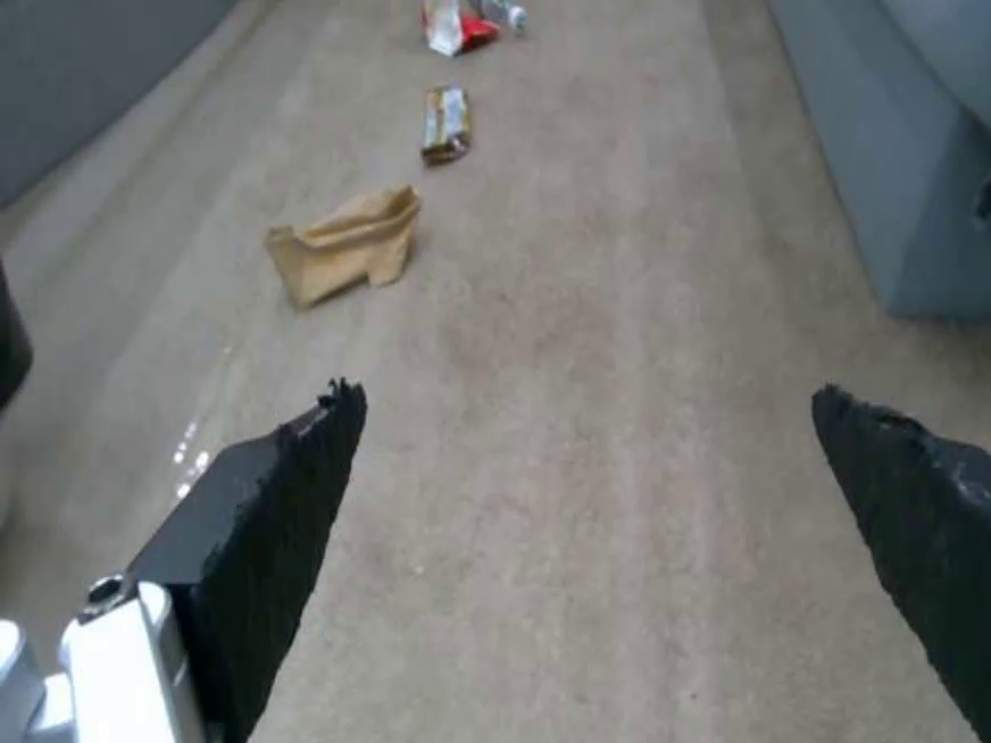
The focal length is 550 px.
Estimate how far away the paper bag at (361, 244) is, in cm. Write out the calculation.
Actual span ≈ 16.8 cm
Edge pixels: (277, 270), (415, 228)
Span in pixels = sqrt((415 - 277)^2 + (270 - 228)^2) = 144 px
Distance = focal length * actual span / span in pixels = 550 * 16.8 / 144 = 64.2 cm
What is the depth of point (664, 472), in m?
0.503
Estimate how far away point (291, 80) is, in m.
1.060
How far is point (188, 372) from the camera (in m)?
0.643
